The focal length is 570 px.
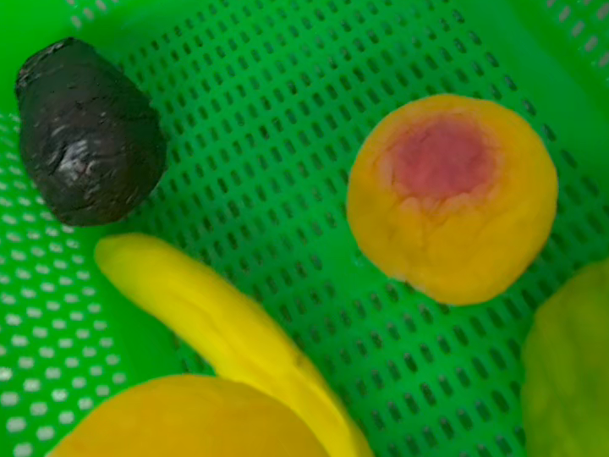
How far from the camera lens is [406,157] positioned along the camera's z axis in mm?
180

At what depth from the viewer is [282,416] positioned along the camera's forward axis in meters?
0.078

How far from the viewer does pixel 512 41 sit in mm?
247

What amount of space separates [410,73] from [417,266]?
0.098 m

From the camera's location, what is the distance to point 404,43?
254mm

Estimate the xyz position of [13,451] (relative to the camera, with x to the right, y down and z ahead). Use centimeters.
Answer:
(-8.1, 5.8, 14.6)

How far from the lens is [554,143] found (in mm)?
238

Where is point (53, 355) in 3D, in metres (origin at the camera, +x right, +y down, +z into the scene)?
(-0.086, 0.041, 0.181)

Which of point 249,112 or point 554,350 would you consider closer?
point 554,350

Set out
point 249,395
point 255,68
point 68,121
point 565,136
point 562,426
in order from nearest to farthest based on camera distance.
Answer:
1. point 249,395
2. point 562,426
3. point 68,121
4. point 565,136
5. point 255,68

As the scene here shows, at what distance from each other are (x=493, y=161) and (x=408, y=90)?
8.1 cm

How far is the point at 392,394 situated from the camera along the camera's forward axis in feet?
0.719

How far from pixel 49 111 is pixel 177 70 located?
78mm

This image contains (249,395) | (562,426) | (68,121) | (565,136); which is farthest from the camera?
(565,136)

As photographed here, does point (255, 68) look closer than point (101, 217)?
No

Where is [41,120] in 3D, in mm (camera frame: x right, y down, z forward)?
(-101, -39, 201)

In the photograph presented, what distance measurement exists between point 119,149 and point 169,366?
0.085 metres

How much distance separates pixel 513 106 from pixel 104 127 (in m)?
0.159

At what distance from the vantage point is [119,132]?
0.669 feet

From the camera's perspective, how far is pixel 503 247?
0.177 meters

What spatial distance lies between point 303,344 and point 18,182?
0.424 ft

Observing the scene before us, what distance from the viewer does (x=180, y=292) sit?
0.202 meters

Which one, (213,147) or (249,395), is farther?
(213,147)
